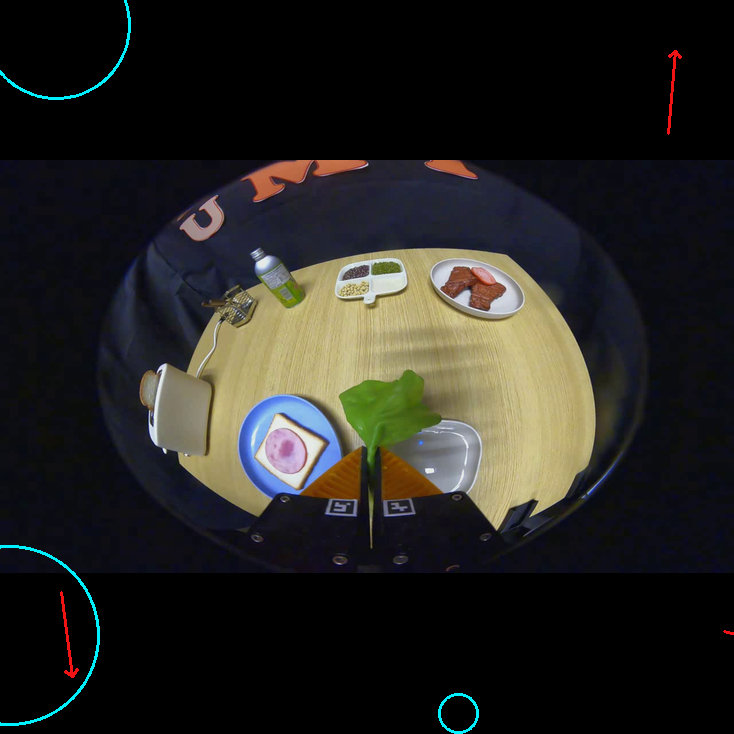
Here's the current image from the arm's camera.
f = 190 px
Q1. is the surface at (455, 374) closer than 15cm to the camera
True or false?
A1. False.

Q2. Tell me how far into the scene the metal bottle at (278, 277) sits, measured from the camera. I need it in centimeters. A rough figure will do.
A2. About 32cm.

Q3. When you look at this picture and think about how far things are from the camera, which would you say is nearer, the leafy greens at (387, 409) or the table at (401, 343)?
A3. The leafy greens.

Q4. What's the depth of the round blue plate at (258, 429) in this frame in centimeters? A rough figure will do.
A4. About 27cm.

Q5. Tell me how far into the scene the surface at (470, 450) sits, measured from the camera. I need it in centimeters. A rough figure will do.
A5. About 20cm.

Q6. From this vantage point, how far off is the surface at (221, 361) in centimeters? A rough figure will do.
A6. About 40cm.

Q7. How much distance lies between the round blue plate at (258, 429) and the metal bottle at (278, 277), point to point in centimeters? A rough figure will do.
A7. About 35cm.

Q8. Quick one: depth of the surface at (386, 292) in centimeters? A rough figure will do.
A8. About 33cm.

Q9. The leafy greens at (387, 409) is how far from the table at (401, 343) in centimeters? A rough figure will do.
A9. About 18cm.

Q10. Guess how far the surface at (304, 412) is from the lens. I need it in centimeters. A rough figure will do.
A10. About 27cm.

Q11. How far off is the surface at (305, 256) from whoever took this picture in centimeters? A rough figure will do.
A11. About 52cm.

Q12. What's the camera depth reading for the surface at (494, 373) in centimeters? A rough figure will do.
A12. About 24cm.

